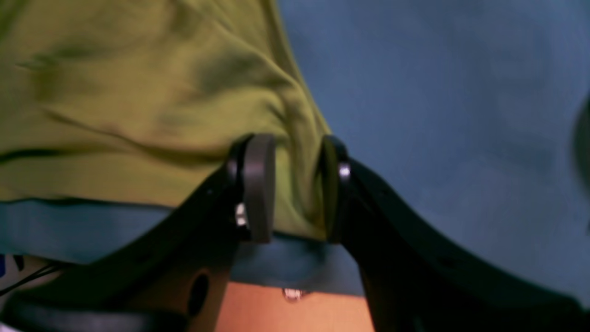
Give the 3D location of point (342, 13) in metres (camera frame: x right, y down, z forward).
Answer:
(0.023, -0.074, 0.122)

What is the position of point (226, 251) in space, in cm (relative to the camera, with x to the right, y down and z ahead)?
(-2.4, 2.9, 8.7)

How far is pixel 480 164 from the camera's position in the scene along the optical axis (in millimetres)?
113

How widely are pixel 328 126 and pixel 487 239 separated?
9.1 cm

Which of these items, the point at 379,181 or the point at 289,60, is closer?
the point at 379,181

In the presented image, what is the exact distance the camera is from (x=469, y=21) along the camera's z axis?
0.106 m

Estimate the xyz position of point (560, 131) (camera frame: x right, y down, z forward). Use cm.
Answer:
(10.8, -1.4, 10.1)

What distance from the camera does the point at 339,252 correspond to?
0.143 m

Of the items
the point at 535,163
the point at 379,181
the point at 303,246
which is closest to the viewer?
the point at 379,181

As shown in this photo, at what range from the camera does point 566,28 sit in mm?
95

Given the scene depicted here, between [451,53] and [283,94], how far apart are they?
76 millimetres

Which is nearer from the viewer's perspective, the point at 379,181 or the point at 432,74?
the point at 379,181

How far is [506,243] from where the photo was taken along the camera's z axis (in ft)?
0.373

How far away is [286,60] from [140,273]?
4.23 inches

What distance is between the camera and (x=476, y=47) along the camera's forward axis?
4.19 inches

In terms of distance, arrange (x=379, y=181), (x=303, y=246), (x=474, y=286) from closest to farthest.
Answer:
(x=474, y=286), (x=379, y=181), (x=303, y=246)

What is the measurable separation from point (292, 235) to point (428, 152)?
3.38 inches

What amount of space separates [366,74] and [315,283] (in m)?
0.120

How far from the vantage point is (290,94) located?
0.120 m

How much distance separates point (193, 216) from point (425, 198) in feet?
0.346

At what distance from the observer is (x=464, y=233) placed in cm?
11.9

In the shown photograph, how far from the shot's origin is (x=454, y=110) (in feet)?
0.371
